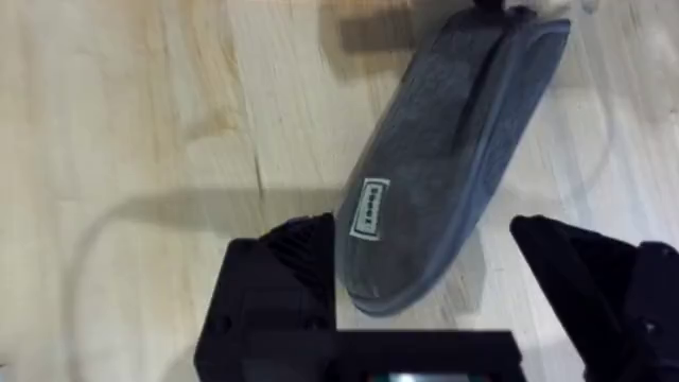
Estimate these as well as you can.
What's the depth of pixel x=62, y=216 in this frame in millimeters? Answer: 255 millimetres
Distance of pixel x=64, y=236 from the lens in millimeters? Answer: 254 millimetres
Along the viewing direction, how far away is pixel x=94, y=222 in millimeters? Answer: 257 millimetres
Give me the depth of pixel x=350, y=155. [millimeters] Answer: 284 millimetres
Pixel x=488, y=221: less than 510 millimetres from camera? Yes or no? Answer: yes
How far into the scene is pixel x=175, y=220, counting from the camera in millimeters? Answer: 264 millimetres
